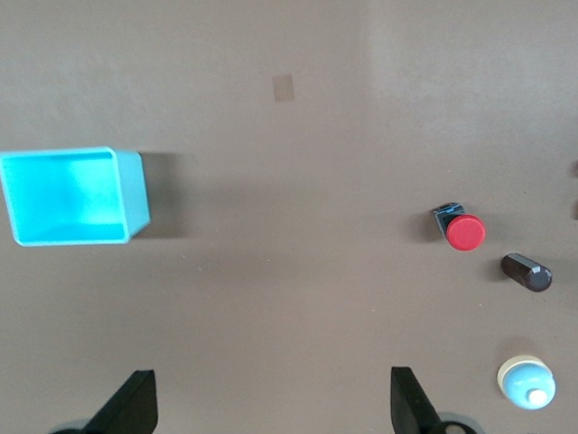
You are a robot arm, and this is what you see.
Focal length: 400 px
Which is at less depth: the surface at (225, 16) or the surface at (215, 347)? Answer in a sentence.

The surface at (225, 16) is in front.

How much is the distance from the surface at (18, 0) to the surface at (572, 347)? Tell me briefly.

~0.807 m

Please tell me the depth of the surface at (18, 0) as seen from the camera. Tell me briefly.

Around 0.490 m.

